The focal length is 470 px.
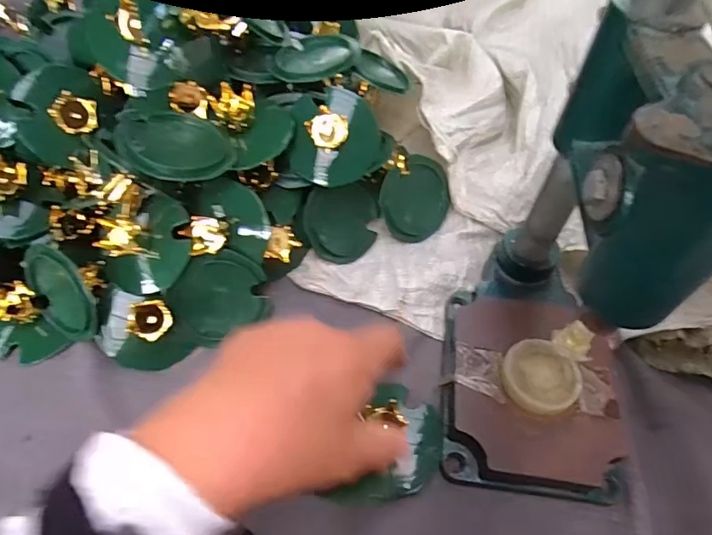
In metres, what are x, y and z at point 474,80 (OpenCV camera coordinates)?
(0.130, -0.205, 0.519)

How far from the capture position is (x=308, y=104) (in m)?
0.38

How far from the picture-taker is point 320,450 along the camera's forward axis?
0.20m

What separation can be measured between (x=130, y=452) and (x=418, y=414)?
0.21 m

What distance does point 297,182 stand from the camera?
0.39 m

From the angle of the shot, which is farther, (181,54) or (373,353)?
(181,54)

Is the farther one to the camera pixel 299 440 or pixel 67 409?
pixel 67 409

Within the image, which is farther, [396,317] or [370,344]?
[396,317]

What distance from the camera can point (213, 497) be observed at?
17.1 cm

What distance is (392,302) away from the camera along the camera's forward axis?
389 mm

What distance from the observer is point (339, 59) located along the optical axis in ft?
1.29

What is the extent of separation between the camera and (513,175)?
43.7 cm

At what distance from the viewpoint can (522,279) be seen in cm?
38.4

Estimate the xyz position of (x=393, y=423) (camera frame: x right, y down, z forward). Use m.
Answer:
(0.024, 0.102, 0.311)

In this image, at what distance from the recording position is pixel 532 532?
30.3cm

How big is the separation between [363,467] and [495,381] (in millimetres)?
135

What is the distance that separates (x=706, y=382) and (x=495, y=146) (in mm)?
282

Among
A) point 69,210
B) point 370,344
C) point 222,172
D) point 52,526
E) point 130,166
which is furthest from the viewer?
point 69,210

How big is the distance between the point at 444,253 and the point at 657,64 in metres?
0.23

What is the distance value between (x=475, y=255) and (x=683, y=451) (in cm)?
20.6

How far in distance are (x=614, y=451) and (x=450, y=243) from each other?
0.20 metres

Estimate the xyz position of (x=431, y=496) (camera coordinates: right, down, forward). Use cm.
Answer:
(5.0, 15.0, 31.2)

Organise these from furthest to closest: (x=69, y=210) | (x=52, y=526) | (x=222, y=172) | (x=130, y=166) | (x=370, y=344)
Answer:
(x=69, y=210) → (x=222, y=172) → (x=130, y=166) → (x=370, y=344) → (x=52, y=526)
